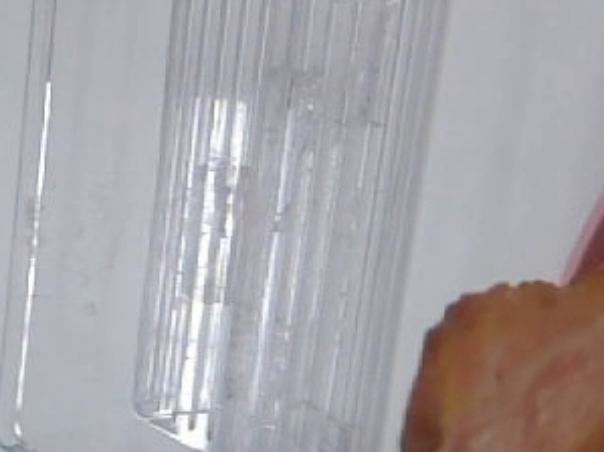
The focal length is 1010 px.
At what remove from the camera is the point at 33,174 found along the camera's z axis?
1.202 feet

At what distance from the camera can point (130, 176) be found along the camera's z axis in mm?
391

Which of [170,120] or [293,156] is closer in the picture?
[293,156]

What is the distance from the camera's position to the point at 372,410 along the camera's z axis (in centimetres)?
29.8

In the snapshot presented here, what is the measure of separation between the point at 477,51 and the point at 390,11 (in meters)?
0.035

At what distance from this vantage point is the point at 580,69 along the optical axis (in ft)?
0.806

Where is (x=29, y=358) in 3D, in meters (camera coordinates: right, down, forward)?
(-0.098, 0.048, 0.375)

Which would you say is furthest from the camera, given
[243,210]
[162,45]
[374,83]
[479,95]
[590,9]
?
[162,45]

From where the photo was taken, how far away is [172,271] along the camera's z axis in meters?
0.377

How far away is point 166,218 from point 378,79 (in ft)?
0.380

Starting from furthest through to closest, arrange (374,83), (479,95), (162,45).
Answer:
(162,45), (374,83), (479,95)

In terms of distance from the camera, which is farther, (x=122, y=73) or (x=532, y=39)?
(x=122, y=73)

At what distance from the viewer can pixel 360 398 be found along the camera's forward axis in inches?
11.86

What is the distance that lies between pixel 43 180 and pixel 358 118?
12.7cm

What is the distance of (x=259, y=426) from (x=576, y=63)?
0.526 feet

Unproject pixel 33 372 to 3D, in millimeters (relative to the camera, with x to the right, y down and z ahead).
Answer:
(-97, 54, 378)

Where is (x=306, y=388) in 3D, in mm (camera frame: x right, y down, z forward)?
(1, 51, 318)

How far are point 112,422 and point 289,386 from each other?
0.336 ft

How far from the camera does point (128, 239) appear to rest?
15.45 inches

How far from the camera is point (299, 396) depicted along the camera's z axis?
0.320m

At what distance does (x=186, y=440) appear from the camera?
0.369 metres

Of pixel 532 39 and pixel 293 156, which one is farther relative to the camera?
pixel 293 156
